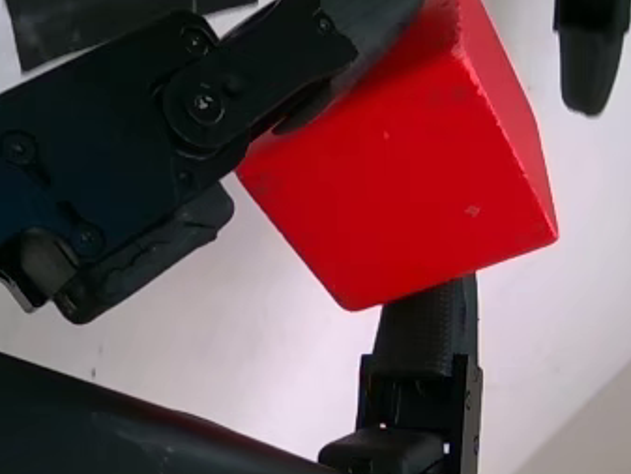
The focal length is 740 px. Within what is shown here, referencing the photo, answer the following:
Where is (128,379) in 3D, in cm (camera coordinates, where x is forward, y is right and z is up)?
(28.3, -7.3, -5.6)

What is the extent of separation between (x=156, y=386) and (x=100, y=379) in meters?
0.03

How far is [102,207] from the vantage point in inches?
3.25

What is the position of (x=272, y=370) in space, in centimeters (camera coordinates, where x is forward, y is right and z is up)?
(35.3, -2.1, -6.5)

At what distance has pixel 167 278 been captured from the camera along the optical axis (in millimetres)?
276

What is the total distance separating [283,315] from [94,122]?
0.26 meters

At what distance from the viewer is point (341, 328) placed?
1.258ft

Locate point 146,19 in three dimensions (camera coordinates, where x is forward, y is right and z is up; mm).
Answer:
(224, -50, 64)

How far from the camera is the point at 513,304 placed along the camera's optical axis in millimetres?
545

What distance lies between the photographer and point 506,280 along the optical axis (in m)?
0.52

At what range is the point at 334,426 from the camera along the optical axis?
42.6 cm

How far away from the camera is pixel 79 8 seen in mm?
206

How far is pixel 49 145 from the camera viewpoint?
8.0 cm

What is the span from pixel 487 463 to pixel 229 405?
1.379 ft

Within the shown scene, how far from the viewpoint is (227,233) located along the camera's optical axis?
28.9 centimetres

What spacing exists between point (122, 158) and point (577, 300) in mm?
626

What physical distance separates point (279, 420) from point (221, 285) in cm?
11.2
